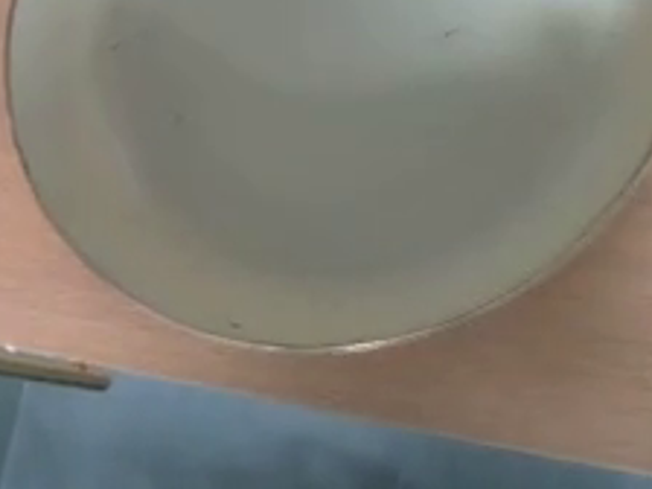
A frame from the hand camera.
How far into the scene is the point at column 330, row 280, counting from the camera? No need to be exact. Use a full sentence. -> The point at column 330, row 280 lies at roughly 21 centimetres from the camera.
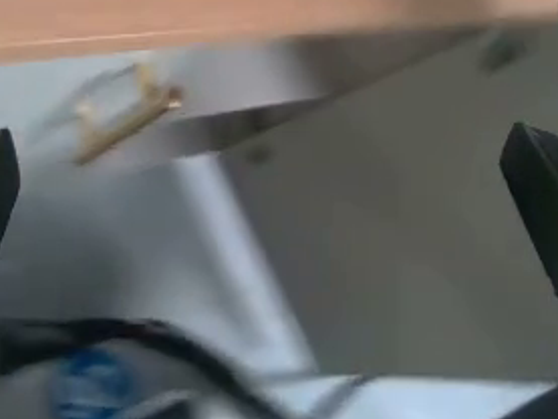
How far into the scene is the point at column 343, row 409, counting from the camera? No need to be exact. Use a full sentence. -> The point at column 343, row 409 lies at roughly 127 centimetres from the camera.
